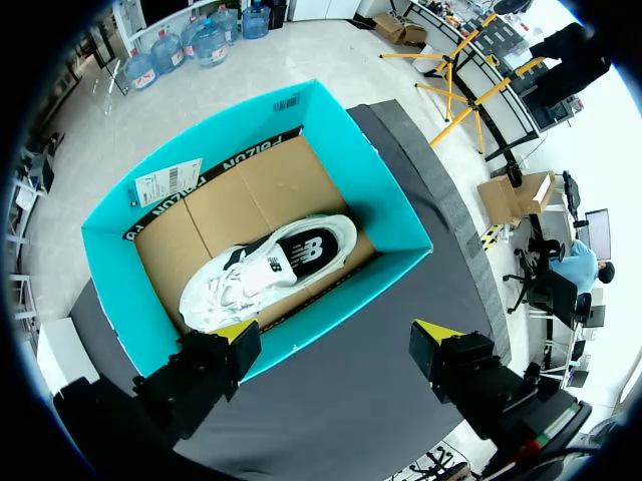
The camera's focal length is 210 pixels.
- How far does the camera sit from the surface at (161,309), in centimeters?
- It's about 25.9 cm away.
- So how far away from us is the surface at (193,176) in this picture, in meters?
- Close to 0.264 m.
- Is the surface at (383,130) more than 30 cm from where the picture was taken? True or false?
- true
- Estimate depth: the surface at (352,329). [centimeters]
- The camera is 36.7 cm from the surface at (352,329).
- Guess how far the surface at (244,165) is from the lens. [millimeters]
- I'd say 334 mm.
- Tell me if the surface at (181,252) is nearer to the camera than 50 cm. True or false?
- true
